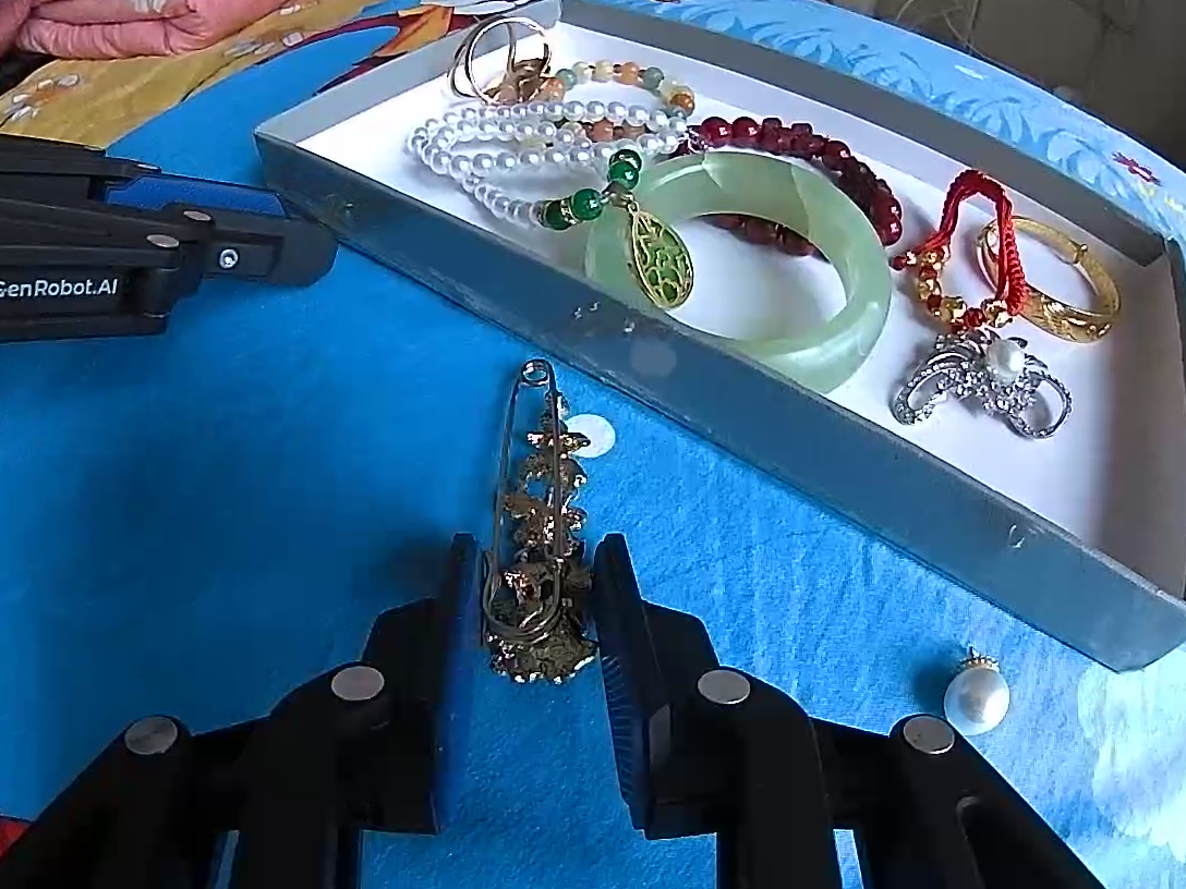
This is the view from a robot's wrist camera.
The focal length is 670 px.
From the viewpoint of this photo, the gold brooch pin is 129 mm away.
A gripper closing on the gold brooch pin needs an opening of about 18 mm.
